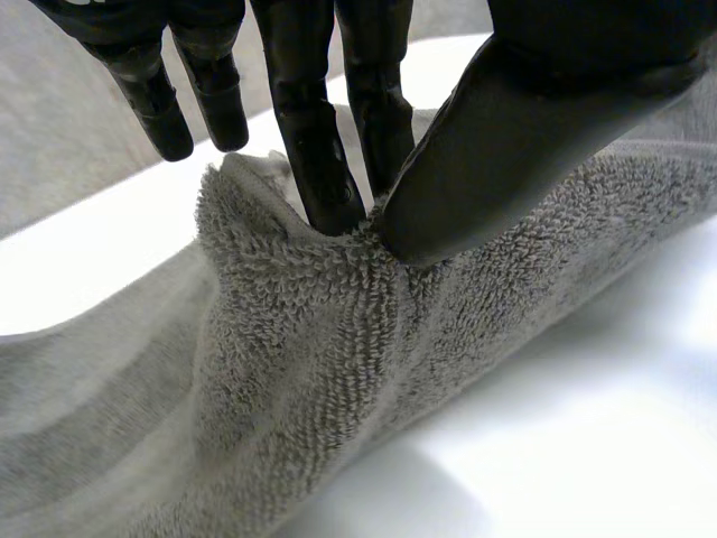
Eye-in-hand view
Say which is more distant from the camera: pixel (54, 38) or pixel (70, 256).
pixel (54, 38)
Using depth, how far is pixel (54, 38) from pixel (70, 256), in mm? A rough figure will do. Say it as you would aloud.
three hundred thirteen millimetres
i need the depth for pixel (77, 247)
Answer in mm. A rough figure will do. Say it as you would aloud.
four hundred ninety-seven millimetres
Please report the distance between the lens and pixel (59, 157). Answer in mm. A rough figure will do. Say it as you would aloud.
six hundred twelve millimetres
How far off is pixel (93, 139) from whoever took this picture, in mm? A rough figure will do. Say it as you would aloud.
six hundred thirty-two millimetres
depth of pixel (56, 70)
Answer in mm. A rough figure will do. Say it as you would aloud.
five hundred eighty-one millimetres
